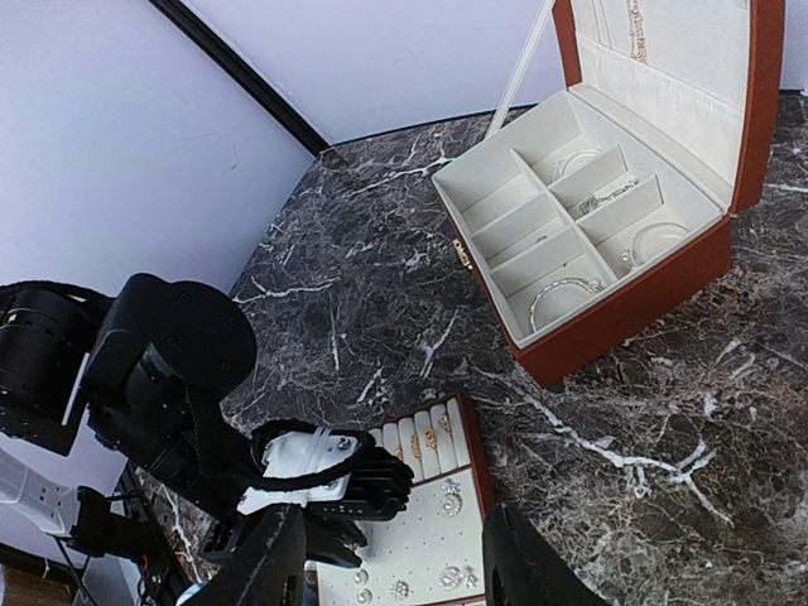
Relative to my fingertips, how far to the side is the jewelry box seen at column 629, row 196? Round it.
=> 7 in to the right
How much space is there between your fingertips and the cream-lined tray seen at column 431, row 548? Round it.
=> 8 in
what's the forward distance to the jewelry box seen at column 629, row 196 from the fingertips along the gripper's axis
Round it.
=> 10 in
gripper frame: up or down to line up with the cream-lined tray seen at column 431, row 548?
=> down
